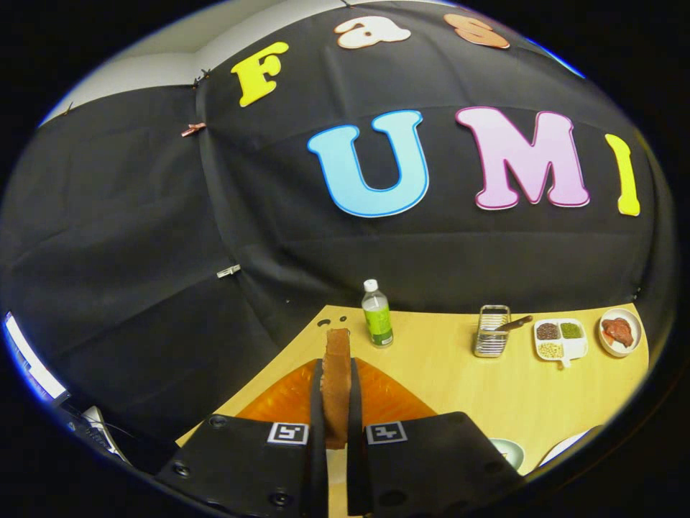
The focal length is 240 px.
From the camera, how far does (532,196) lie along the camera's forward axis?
1.397 ft

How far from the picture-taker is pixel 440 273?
0.630 metres

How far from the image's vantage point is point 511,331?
1.544 ft

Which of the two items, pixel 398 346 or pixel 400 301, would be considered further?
pixel 400 301

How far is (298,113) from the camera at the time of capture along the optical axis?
0.584 meters

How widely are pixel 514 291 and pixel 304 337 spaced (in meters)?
0.645

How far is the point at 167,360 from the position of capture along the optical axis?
22.59 inches

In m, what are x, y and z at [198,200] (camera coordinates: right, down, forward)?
(-0.572, -0.272, 0.775)

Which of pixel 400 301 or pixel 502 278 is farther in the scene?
pixel 400 301

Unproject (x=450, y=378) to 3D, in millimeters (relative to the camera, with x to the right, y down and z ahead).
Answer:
(227, 287, 405)

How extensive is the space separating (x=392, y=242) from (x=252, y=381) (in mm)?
580

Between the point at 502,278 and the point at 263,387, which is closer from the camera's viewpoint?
the point at 263,387

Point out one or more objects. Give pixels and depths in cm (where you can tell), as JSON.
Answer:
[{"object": "orange tray", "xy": [283, 396]}, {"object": "green-labelled bottle", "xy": [376, 314], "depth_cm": 52.9}, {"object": "small bowl", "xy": [621, 332]}, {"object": "wire rack", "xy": [489, 335]}]

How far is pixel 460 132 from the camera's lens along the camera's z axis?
0.442 metres

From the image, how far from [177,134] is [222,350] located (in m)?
1.050

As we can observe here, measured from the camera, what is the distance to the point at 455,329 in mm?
549

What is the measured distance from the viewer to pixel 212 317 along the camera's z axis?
2.529ft

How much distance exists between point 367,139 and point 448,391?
2.326ft
